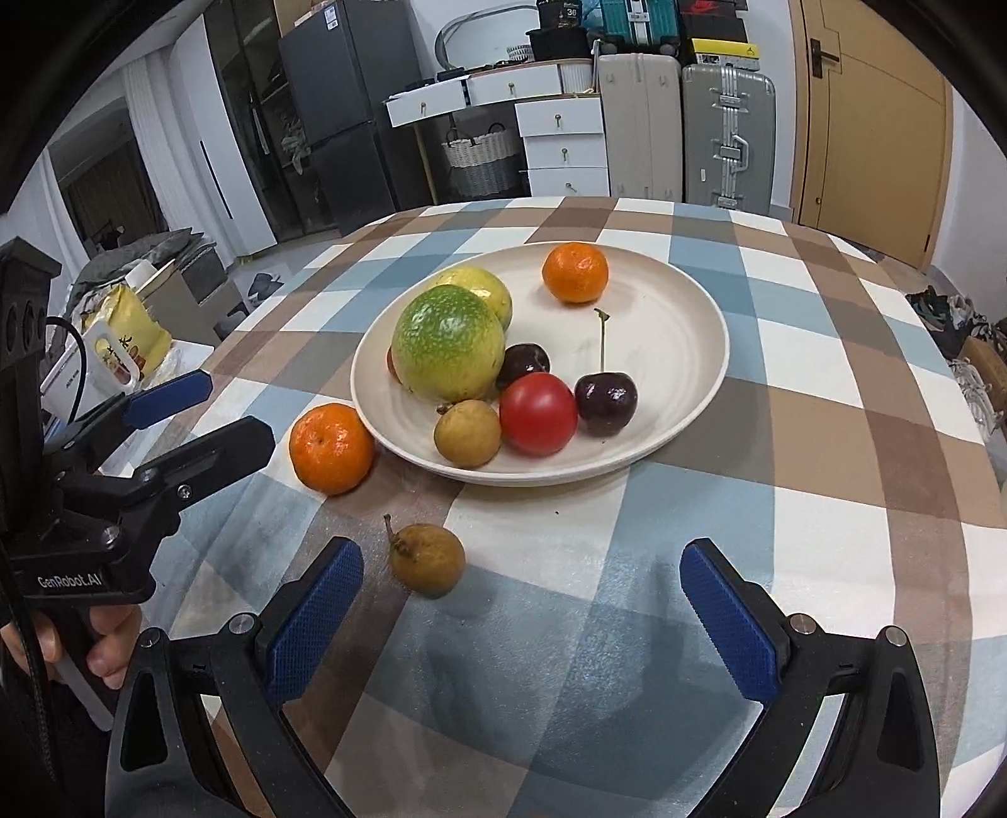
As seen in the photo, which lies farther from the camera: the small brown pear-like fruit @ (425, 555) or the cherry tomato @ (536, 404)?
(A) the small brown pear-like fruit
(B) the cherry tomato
B
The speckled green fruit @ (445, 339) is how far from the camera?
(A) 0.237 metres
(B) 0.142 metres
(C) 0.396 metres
B
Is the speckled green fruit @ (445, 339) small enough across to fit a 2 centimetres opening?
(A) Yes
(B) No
B
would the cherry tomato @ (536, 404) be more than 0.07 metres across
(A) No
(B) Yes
A
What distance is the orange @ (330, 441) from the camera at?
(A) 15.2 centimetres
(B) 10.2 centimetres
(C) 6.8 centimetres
A
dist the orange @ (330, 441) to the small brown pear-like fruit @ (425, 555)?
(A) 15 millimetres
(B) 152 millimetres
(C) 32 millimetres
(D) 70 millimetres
D
